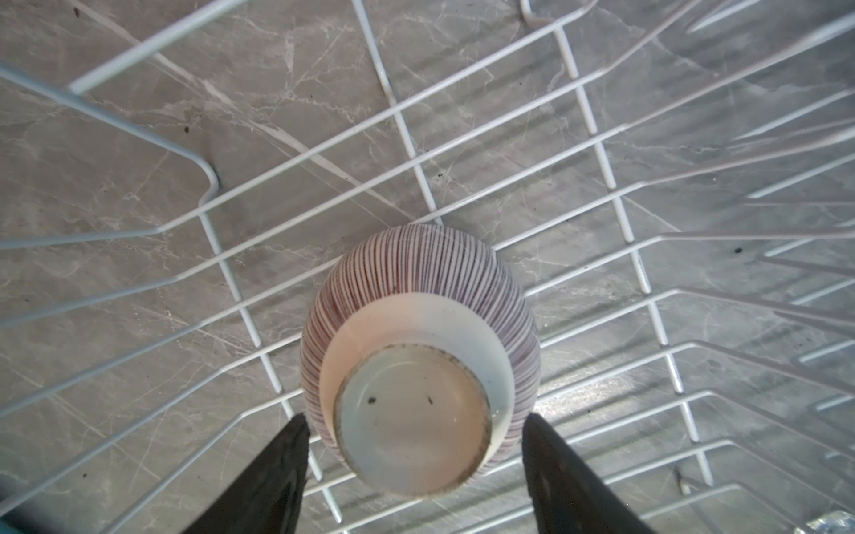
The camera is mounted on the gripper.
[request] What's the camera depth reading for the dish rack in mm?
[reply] It's about 177 millimeters away.
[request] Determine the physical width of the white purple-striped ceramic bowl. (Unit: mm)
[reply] It's about 93 millimeters across.
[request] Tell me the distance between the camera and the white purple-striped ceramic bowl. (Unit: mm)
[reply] The depth is 102 millimeters.
